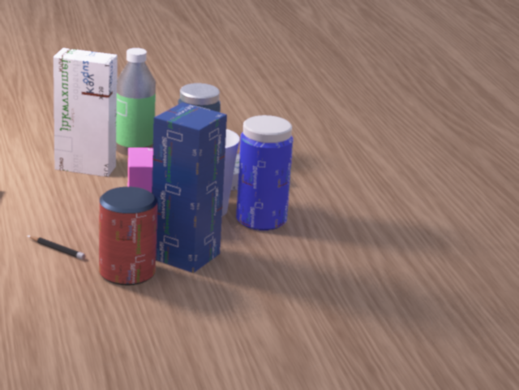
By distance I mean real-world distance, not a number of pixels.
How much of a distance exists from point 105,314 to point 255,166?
323 mm

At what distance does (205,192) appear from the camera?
166.9 centimetres

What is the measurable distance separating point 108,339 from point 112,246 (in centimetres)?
14.3

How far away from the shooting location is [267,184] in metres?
1.79

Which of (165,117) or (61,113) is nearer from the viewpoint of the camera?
(165,117)

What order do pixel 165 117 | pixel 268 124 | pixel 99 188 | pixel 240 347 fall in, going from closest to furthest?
pixel 240 347 < pixel 165 117 < pixel 268 124 < pixel 99 188

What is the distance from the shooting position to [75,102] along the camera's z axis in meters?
1.92

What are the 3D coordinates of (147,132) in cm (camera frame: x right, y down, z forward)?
(-17.5, -9.9, 202.5)

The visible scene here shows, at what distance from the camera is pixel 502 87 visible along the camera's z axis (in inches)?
95.38

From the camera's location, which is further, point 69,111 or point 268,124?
point 69,111

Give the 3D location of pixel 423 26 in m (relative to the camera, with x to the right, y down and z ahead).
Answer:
(0.349, -0.358, 2.737)

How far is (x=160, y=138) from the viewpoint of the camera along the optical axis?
5.409ft

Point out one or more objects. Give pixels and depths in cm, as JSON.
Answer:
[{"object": "pencil", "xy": [58, 247], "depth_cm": 173.0}]

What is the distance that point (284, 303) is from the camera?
1.64 m

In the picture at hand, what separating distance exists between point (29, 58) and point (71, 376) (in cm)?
107.8

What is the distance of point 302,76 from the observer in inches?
94.90

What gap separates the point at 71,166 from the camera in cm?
196.2

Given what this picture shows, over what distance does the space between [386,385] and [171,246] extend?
0.37 meters
